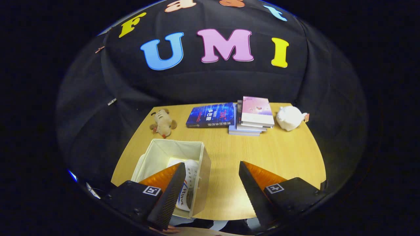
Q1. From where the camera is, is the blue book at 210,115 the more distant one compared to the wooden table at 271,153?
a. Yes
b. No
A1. a.

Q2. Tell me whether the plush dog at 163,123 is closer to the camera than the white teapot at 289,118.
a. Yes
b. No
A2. b.

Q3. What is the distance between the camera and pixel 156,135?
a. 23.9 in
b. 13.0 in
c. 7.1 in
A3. a.

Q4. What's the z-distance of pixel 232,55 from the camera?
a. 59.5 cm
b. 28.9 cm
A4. a.

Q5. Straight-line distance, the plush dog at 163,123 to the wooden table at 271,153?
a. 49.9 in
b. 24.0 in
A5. b.

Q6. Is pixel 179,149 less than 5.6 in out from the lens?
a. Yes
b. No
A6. b.

